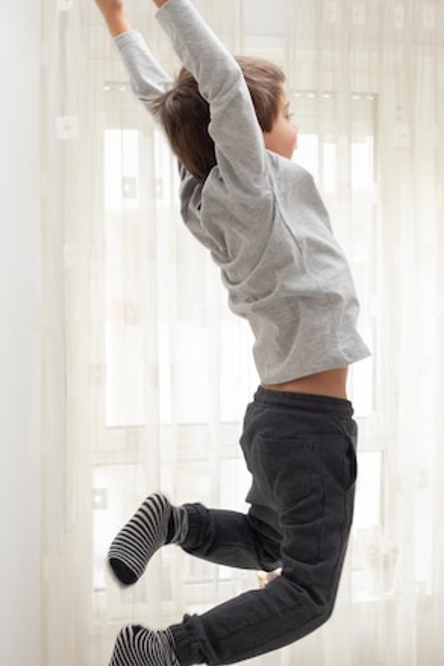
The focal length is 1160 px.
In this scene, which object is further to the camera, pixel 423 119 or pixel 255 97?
pixel 423 119

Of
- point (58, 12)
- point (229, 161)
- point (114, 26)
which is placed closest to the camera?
point (229, 161)

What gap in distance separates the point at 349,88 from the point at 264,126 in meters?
1.36

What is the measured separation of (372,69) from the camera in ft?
11.6

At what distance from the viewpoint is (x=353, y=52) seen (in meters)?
3.52

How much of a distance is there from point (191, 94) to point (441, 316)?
167 centimetres

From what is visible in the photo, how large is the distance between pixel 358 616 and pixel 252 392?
0.78m

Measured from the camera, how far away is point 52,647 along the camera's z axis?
3.22 meters

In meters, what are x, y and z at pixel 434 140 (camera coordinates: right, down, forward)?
(0.65, -0.59, 3.59)

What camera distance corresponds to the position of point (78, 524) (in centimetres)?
324

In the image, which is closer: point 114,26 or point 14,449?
point 114,26

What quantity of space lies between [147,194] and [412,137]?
86 cm

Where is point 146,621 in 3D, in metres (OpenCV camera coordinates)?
(-0.22, 0.83, 3.32)

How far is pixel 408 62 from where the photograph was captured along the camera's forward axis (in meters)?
3.55

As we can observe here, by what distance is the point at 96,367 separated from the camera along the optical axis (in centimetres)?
327

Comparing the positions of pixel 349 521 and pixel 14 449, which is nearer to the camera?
pixel 349 521

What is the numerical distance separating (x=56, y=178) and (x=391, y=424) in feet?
4.09

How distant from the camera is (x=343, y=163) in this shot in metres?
3.49

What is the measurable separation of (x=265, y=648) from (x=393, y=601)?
160 centimetres

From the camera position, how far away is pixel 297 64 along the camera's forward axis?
3472mm

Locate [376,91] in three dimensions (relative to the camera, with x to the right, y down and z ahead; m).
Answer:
(0.47, -0.73, 3.53)

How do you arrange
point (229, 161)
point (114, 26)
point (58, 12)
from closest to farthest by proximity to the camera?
point (229, 161), point (114, 26), point (58, 12)

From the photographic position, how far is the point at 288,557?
207 cm
